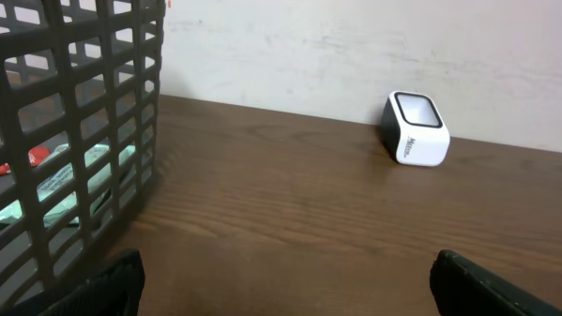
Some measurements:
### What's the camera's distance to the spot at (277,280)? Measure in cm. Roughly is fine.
28 cm

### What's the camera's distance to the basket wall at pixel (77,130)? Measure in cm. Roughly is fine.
17 cm

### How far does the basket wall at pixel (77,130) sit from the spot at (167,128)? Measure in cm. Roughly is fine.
33 cm

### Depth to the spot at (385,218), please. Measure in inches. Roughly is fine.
15 in

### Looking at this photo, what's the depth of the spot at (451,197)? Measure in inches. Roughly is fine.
17 in

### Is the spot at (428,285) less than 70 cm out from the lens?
yes

